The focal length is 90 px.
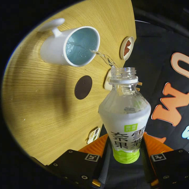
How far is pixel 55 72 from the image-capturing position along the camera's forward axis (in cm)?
19.5

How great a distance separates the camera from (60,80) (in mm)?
218

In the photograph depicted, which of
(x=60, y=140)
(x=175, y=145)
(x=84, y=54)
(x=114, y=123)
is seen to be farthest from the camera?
(x=175, y=145)

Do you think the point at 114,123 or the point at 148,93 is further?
the point at 148,93

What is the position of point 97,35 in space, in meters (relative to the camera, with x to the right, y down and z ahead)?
(-0.007, -0.108, 0.109)

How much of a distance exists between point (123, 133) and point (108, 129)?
2.0 cm

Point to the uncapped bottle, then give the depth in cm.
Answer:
(125, 115), 6.8 cm

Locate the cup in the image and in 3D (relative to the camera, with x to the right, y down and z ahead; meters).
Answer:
[71,47], at (-0.060, -0.110, 0.153)

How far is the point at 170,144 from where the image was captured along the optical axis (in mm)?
440

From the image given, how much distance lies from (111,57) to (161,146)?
44.9 cm

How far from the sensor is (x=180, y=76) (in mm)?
434

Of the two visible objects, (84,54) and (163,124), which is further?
(163,124)

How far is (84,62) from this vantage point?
0.133 metres

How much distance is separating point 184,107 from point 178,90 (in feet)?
0.619

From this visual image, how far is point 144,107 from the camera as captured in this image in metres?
0.070

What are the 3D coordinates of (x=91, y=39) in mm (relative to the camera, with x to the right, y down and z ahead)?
(-16, -106, 119)

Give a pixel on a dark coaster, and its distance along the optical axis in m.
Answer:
(83, 87), 0.310 m

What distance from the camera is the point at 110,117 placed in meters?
0.075

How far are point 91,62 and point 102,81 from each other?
0.475 feet

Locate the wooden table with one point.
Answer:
(42, 105)

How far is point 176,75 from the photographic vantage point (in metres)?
0.451
